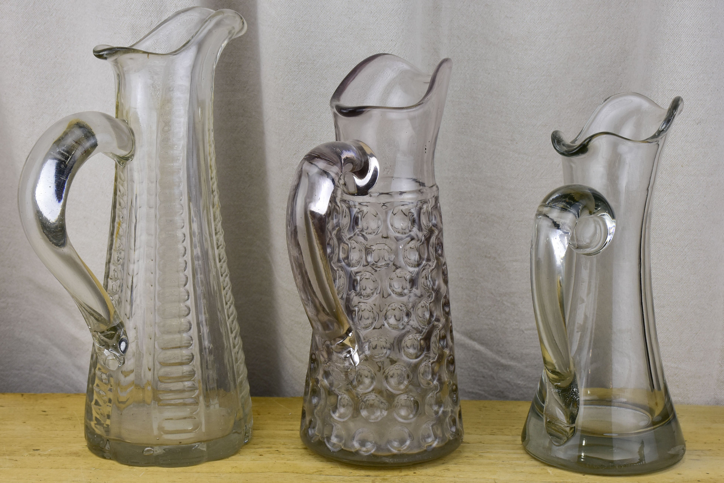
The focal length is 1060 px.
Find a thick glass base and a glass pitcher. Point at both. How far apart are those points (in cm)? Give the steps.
Thick glass base: pixel (607, 446), depth ~ 66.1 cm
Glass pitcher: pixel (152, 253), depth ~ 67.3 cm
Offset across the image ~ 31.1 cm
Depth offset = 67.3 - 66.1 = 1.2 cm
Straight-line distance = sqrt(offset across the image**2 + depth offset**2) = sqrt(31.1**2 + 1.2**2) = 31.1 cm
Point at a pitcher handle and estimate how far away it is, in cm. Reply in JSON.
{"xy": [548, 271], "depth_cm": 62.9}
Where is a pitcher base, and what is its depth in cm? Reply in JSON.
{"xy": [163, 451], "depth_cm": 67.3}
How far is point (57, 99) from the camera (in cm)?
83.2
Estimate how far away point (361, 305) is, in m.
0.66
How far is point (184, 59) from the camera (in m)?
0.67
